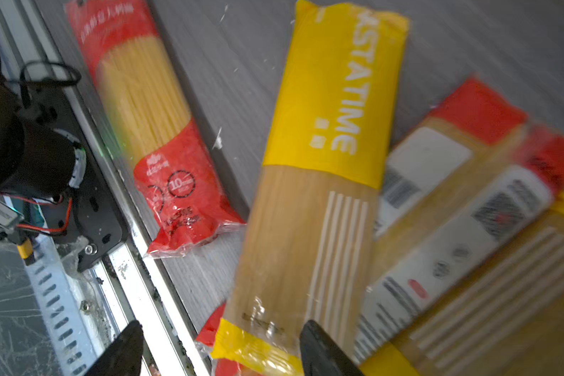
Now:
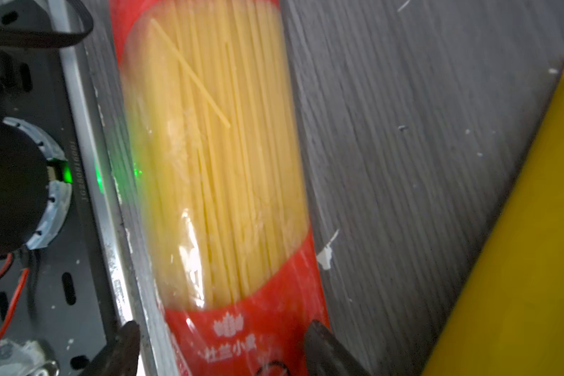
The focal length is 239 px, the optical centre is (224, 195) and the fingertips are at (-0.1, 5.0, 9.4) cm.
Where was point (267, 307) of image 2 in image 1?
[172, 149]
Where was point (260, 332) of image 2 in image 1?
[170, 159]
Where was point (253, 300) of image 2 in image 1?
[164, 147]
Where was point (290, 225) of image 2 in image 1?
[179, 114]
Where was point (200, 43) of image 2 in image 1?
[125, 62]
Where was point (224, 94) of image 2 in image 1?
[139, 76]
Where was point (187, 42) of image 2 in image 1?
[119, 64]
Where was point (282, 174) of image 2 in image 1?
[171, 95]
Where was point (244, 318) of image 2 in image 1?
[161, 155]
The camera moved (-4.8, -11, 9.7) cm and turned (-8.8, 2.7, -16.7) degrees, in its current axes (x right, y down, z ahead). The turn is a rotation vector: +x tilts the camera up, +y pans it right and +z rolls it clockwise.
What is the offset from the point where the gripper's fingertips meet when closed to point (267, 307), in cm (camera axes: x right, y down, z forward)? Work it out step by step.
In image 1: (172, 149)
Lens distortion: small
Without the rotation = (172, 149) rotated by (8.8, -2.7, 16.7) degrees = (179, 94)
Parallax in y = 94 - 307 = -213 px
Pixels from centre = 94 - 195 = -101 px
Depth = (focal length * move down - pixels from centre * move ahead) / parallax = (239 * (-11) - (-101) * 9.7) / (-213) = (-2629 - (-979.7)) / (-213) = -1649.3 / (-213) = 7.7 cm
Right of the camera: about 1.4 cm
Down from the camera: about 3.4 cm
From the fingertips = (right, down, depth) - fingertips = (1.4, 3.4, 7.7) - (-0.1, 5.0, 9.4) = (1.5, -1.6, -1.7) cm
Is that point where the fingertips would close? no
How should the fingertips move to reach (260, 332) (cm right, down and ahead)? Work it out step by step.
In image 1: (170, 159)
Lens distortion: small
Without the rotation = (170, 159) rotated by (8.8, -2.7, 16.7) degrees = (175, 103)
Parallax in y = 103 - 332 = -229 px
Pixels from centre = 103 - 195 = -92 px
Depth = (focal length * move down - pixels from centre * move ahead) / parallax = (239 * (-11) - (-92) * 9.7) / (-229) = (-2629 - (-892.4)) / (-229) = -1736.6 / (-229) = 7.6 cm
Right of the camera: about 1.2 cm
Down from the camera: about 4.1 cm
From the fingertips = (right, down, depth) - fingertips = (1.2, 4.1, 7.6) - (-0.1, 5.0, 9.4) = (1.3, -0.9, -1.8) cm
Is that point where the fingertips would close? maybe
